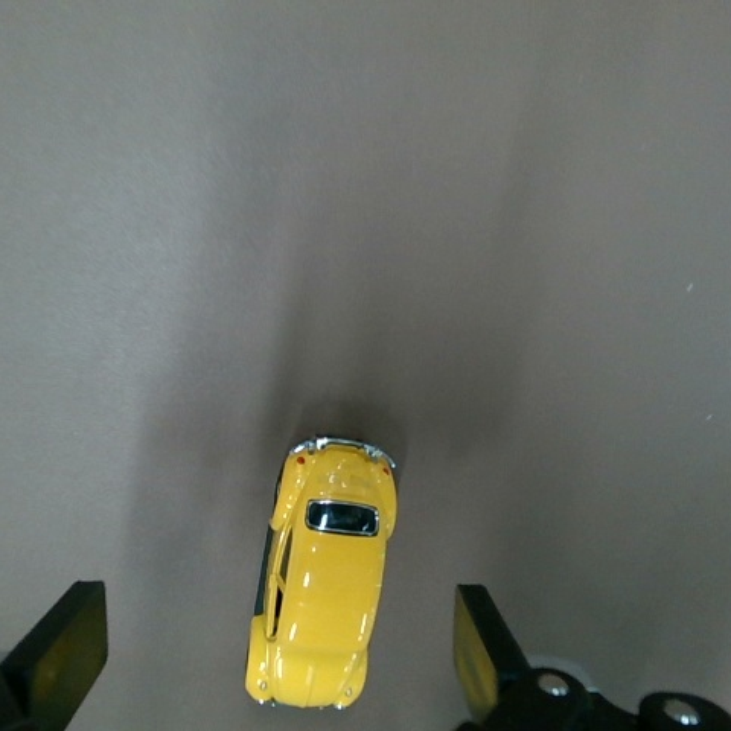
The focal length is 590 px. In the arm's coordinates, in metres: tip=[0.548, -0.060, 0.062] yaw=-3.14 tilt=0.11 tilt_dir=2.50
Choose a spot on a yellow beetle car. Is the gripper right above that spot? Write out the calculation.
Yellow beetle car: pixel (334, 518)
Going straight down, the gripper lands at: (279, 532)
Gap right in the picture ≈ 0.019 m
Gap up in the picture ≈ 0.007 m
Picture right, in the arm's axes = (cos(yaw), sin(yaw)) = (cos(-3.14), sin(-3.14)) = (-1.000, -0.002)
Picture up, in the arm's axes = (-sin(yaw), cos(yaw)) = (0.002, -1.000)
Move = gap right × picture right + gap up × picture up = 0.019 × (-1.000, -0.002) + 0.007 × (0.002, -1.000) = (-0.019, -0.007) m
Goal = tip + move = (0.548, -0.060) + (-0.019, -0.007) = (0.529, -0.067) m
Distance to move = √((-0.019)² + (-0.007)²) = 0.02025 m
Lined up (within 0.02 m)? 0.02025 ≥ 0.02, so no
